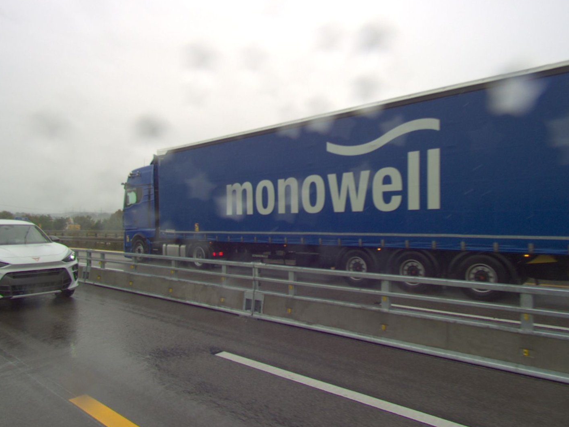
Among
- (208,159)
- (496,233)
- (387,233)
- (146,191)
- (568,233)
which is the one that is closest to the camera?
(568,233)

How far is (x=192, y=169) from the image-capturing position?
42.4 feet

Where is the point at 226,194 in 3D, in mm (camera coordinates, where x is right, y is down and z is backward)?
(-1677, -541, -11624)

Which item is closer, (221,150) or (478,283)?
(478,283)

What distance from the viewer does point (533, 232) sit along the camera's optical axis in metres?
6.96

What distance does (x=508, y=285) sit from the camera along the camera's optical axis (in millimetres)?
4079

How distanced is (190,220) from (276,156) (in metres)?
4.08

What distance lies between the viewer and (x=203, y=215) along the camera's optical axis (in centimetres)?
1257

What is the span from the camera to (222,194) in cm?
1172

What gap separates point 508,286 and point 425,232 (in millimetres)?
4117

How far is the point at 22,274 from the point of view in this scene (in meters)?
7.84

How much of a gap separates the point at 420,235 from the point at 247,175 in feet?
16.6

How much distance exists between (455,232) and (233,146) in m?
6.56

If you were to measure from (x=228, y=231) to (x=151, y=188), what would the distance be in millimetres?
4969

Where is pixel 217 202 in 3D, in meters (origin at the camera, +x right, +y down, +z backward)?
(-2.03, -0.32, -12.10)

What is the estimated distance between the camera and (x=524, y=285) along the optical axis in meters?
4.02

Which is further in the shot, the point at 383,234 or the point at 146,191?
the point at 146,191

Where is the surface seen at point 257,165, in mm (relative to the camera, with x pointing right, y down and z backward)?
(-734, -1262, -11007)

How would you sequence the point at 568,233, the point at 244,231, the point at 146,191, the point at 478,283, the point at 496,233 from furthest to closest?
the point at 146,191
the point at 244,231
the point at 496,233
the point at 568,233
the point at 478,283

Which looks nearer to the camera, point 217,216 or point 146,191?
point 217,216

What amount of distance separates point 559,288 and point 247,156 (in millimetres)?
8541

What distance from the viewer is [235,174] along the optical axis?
1161cm

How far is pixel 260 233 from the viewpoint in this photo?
11033 mm
